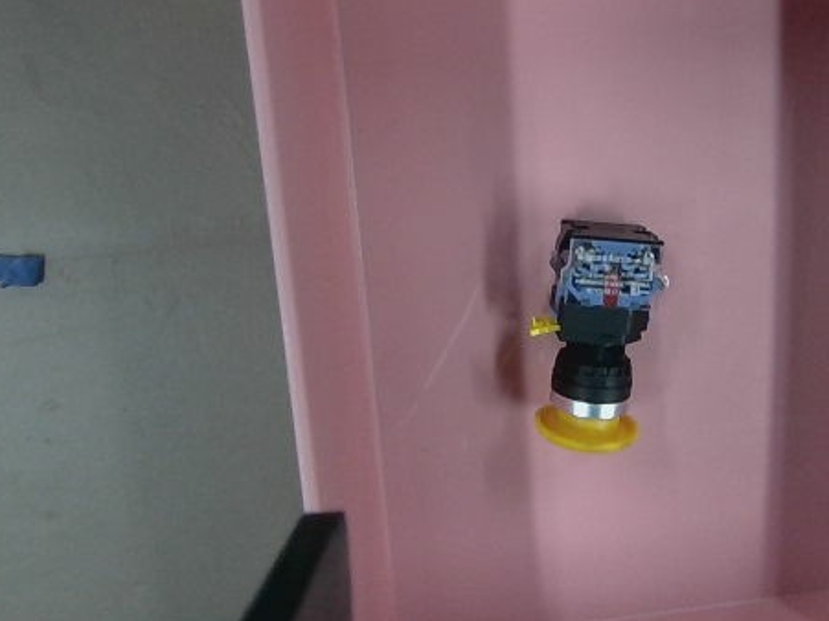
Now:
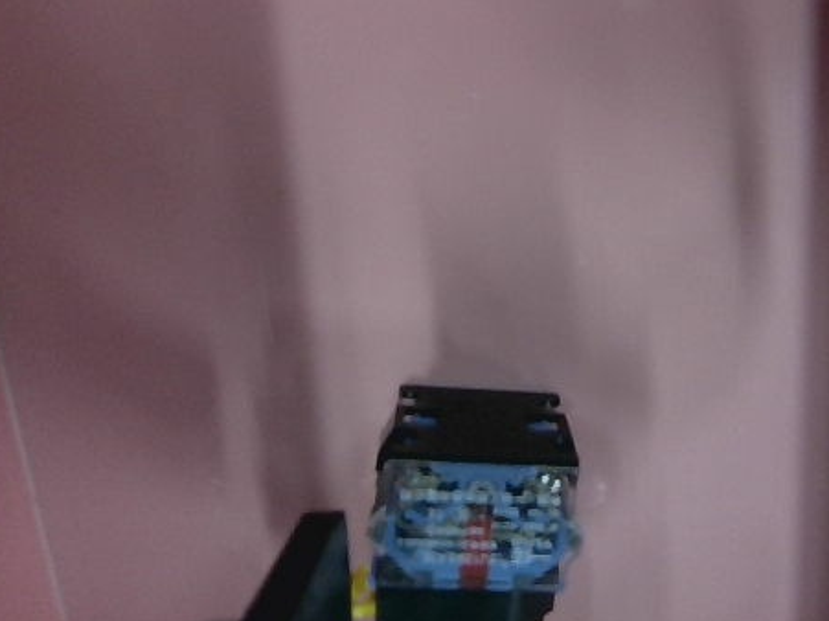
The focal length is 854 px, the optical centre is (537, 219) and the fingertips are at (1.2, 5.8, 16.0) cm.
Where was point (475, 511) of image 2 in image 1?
[613, 266]
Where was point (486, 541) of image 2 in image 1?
[617, 282]
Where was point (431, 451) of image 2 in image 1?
[591, 235]
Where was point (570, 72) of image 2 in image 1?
[654, 52]
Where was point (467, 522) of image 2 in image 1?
[609, 272]
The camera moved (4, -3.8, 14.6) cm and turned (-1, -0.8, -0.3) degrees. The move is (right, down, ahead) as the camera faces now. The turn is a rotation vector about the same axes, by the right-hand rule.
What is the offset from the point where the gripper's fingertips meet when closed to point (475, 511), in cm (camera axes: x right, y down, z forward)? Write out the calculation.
Match in image 1: (613, 266)
Lens distortion: small
With the camera's turn undone = (613, 266) rotated by (1, 0.8, 0.3) degrees = (625, 252)
Shift in y = 252 - 511 = -259 px
Pixels from centre = 252 - 219 = 33 px
Depth = (focal length * move down - pixels from centre * move ahead) / shift = (854 * (-3.8) - 33 * 14.6) / (-259) = (-3245.2 - 481.8) / (-259) = -3727 / (-259) = 14.4 cm
Right of the camera = (x - centre x) * depth / focal length = (475 - 537) * 14.4 / 854 = -1.0 cm
Down from the camera = (y - centre y) * depth / focal length = (511 - 219) * 14.4 / 854 = 4.9 cm
Offset = (right, down, depth) - fingertips = (-1.0, 4.9, 14.4) - (1.2, 5.8, 16.0) = (-2.2, -0.9, -1.6) cm
Between the fingers? maybe
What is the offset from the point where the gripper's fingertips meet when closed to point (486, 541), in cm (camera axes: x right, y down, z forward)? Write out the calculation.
Match in image 1: (617, 282)
Lens distortion: small
With the camera's turn undone = (617, 282) rotated by (1, 0.8, 0.3) degrees = (629, 268)
Shift in y = 268 - 541 = -273 px
Pixels from centre = 268 - 219 = 49 px
Depth = (focal length * move down - pixels from centre * move ahead) / shift = (854 * (-3.8) - 49 * 14.6) / (-273) = (-3245.2 - 715.4) / (-273) = -3960.6 / (-273) = 14.5 cm
Right of the camera = (x - centre x) * depth / focal length = (486 - 537) * 14.5 / 854 = -0.9 cm
Down from the camera = (y - centre y) * depth / focal length = (541 - 219) * 14.5 / 854 = 5.5 cm
Offset = (right, down, depth) - fingertips = (-0.9, 5.5, 14.5) - (1.2, 5.8, 16.0) = (-2.1, -0.3, -1.5) cm
Between the fingers? maybe
